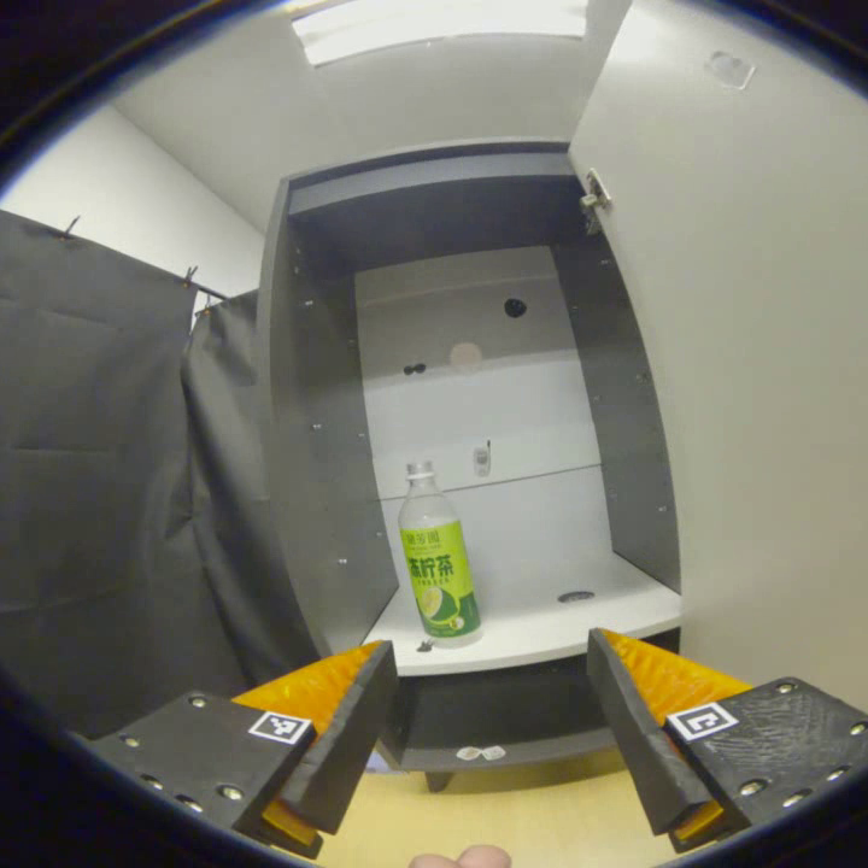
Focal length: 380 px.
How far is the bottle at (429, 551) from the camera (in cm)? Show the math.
Real size ≈ 5.9 cm
Endpoints: (405, 557), (463, 544)
Size in the image = √((463 − 405)² + (557 − 544)²) = 59 px
Distance from the camera = focal length × real size / size in the image = 380 × 5.9 / 59 = 38.0 cm
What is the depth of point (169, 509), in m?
0.780
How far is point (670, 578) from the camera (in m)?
0.385
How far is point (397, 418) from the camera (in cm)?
60.8
